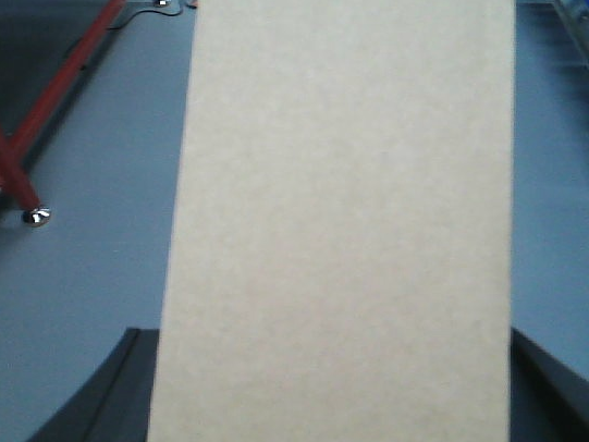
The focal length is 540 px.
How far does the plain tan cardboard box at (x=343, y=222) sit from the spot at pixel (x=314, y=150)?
1.2 cm.
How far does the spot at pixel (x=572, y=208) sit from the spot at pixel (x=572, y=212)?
1.9 cm.
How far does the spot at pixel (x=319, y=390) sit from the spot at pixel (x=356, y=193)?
2.9 cm.
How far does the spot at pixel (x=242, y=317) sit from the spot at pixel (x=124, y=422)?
2.5 cm.
